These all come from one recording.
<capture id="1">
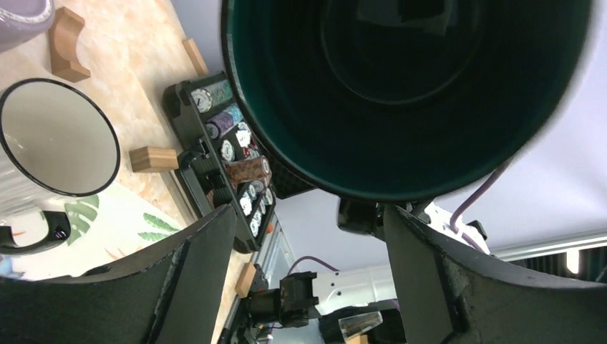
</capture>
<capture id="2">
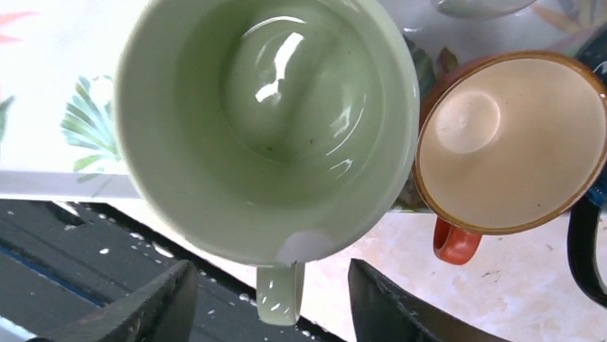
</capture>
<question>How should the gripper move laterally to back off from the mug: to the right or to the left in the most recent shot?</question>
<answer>left</answer>
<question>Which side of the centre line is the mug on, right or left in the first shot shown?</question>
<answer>left</answer>
